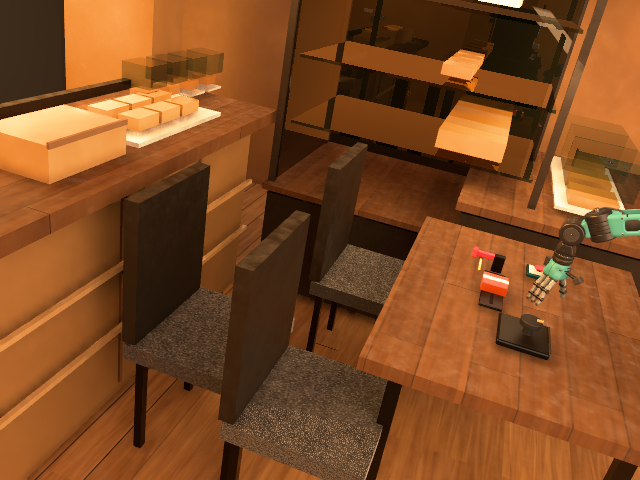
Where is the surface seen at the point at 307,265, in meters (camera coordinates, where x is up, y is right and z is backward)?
(-0.139, -0.068, -3.225)

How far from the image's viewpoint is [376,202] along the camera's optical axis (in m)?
3.11

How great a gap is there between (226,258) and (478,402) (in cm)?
188.3

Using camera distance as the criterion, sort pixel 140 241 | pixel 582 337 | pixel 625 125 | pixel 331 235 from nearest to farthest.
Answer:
pixel 140 241 < pixel 582 337 < pixel 331 235 < pixel 625 125

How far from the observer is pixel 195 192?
2.08 meters

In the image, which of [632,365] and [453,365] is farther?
[632,365]

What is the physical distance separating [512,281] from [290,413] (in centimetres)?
99.0

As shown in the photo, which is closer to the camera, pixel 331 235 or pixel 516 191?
pixel 331 235

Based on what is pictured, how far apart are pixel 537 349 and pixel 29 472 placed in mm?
1726

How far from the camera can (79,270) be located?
195.9cm

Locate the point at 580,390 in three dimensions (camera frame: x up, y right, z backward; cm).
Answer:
(-42.6, 73.8, -167.1)

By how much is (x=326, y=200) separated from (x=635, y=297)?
1253mm

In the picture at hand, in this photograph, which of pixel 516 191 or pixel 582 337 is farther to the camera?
pixel 516 191

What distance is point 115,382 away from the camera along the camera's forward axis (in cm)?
240.5

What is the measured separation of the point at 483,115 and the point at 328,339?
1.49 metres

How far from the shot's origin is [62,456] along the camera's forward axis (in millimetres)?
2108

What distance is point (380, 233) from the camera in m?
3.02

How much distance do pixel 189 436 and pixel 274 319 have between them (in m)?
0.78

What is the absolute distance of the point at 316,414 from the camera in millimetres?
1818

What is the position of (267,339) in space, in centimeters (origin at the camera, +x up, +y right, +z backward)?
(-30.6, -16.1, -181.2)

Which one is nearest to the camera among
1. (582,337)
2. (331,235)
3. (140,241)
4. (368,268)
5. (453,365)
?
(453,365)

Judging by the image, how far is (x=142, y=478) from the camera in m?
2.08

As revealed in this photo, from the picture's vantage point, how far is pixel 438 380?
1.61 metres
